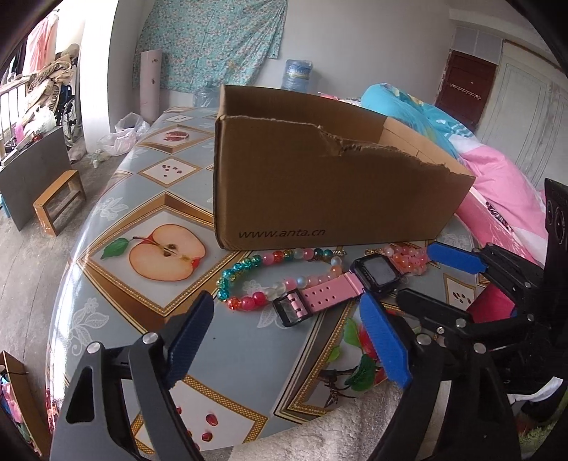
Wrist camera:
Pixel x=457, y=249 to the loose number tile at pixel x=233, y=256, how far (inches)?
not in this picture
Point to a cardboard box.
x=320, y=199
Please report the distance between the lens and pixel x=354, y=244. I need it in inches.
around 9in
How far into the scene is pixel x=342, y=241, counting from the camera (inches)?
around 8in
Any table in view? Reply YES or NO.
YES
